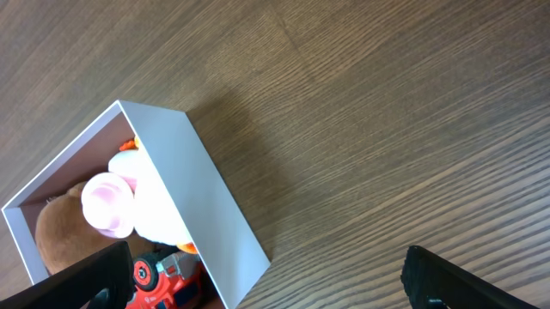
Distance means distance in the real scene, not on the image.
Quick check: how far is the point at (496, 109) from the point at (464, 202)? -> A straight line from the point at (496, 109) to the point at (464, 202) would be 0.079 m long.
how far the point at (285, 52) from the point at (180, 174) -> Taking depth into account, the point at (285, 52) and the point at (180, 174) are 0.154 m apart.
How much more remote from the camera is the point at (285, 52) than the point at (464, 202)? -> The range offset of the point at (285, 52) beyond the point at (464, 202) is 0.046 m.
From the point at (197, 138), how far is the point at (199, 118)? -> A string stretched from the point at (197, 138) to the point at (199, 118) would measure 0.025 m.
